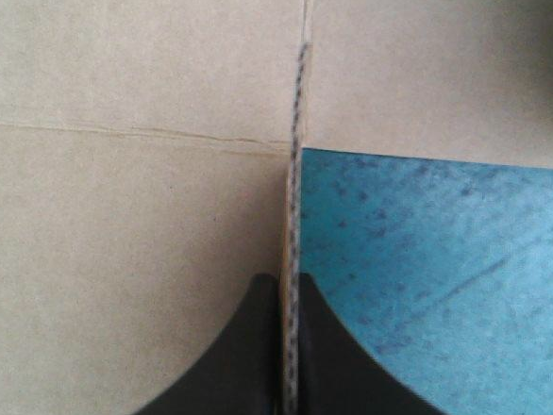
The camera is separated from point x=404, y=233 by 0.162m.
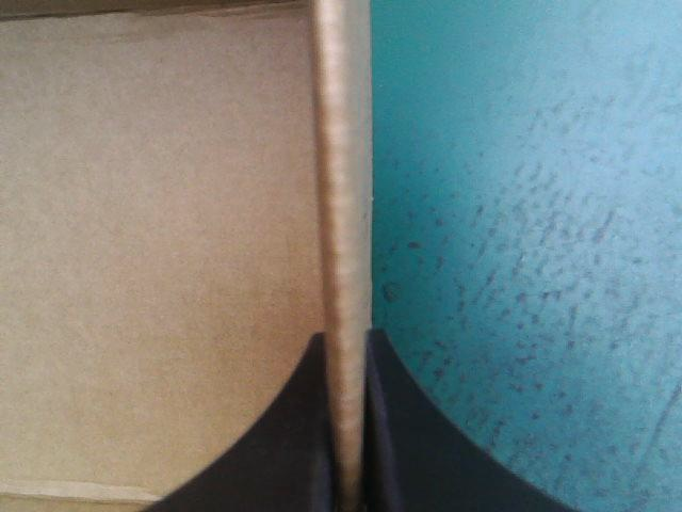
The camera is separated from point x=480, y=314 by 0.232m.
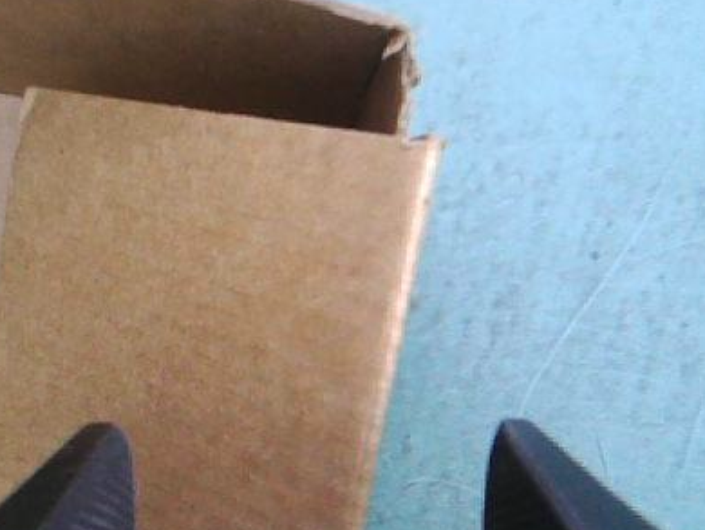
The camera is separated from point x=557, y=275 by 0.255m.
